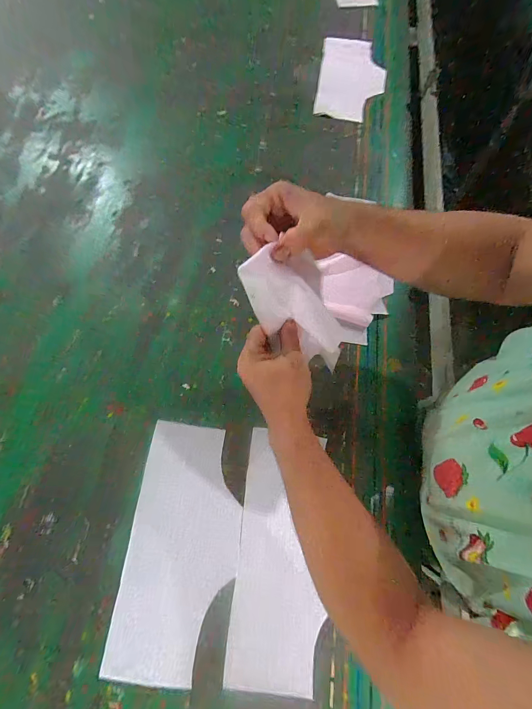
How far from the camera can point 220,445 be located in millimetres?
498

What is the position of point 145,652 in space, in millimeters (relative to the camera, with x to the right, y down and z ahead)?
(-154, 380, 411)

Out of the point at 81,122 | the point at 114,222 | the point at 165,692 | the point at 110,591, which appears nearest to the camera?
the point at 165,692

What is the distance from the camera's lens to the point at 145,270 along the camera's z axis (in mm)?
595

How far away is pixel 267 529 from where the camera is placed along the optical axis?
1.509ft

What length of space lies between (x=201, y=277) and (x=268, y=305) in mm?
257

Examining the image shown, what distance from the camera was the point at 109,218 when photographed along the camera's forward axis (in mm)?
633

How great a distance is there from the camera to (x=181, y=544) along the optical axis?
45.5cm

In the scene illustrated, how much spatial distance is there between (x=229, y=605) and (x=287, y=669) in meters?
0.103

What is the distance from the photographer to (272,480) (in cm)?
48.3

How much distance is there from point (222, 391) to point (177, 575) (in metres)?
0.262

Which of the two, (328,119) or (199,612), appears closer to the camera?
(199,612)

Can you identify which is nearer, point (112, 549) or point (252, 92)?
point (112, 549)

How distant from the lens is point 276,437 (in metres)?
0.386

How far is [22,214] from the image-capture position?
0.647 m

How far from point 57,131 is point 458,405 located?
934 millimetres

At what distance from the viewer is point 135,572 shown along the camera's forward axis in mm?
441

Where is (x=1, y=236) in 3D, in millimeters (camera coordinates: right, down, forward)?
(-522, -233, 638)

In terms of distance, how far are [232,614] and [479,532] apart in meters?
0.324

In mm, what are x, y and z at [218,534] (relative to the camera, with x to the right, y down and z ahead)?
(-67, 255, 457)

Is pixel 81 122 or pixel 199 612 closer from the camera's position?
pixel 199 612

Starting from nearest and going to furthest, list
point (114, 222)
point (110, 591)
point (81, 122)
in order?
point (110, 591) < point (114, 222) < point (81, 122)

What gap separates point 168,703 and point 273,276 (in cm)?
52.7
